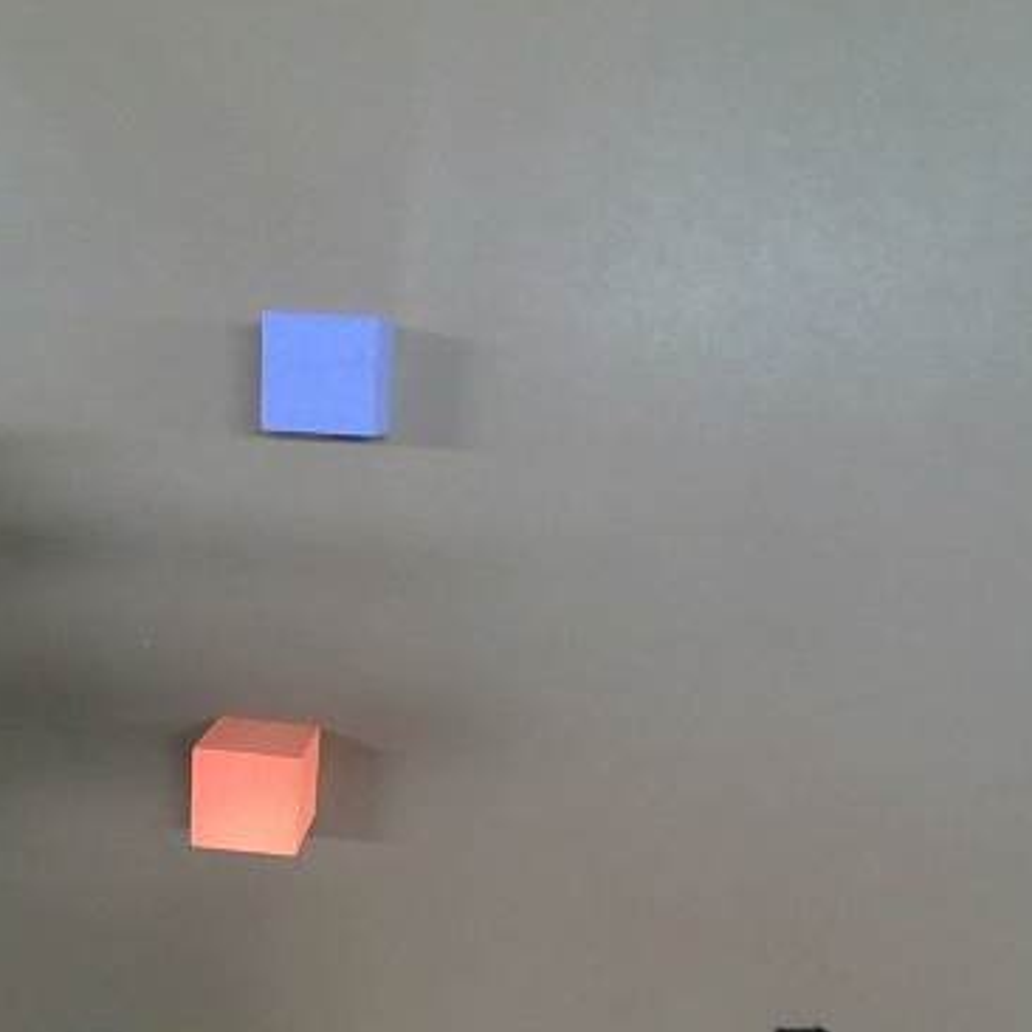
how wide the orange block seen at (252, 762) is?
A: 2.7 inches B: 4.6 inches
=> A
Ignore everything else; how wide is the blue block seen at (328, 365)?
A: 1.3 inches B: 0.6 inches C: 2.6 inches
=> C
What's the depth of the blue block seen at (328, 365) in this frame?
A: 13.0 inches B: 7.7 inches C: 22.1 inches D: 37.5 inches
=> C
